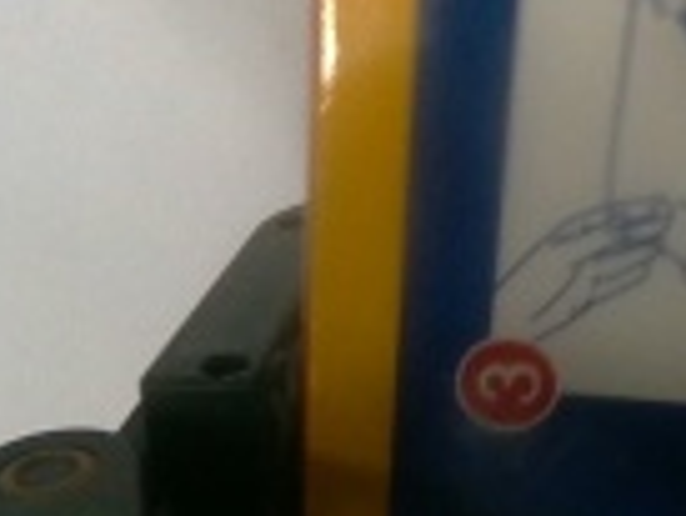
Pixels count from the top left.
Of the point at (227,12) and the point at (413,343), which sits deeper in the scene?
It would be the point at (227,12).
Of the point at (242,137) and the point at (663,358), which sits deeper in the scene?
It would be the point at (242,137).
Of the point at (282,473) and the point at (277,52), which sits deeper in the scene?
It would be the point at (277,52).
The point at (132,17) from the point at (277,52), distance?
Roughly 0.6 in in a straight line.
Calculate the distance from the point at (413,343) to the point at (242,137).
Estimated: 2.6 in.
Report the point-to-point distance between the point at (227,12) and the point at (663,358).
Around 2.9 in, point to point.
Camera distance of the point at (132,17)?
Roughly 4.6 in from the viewpoint.
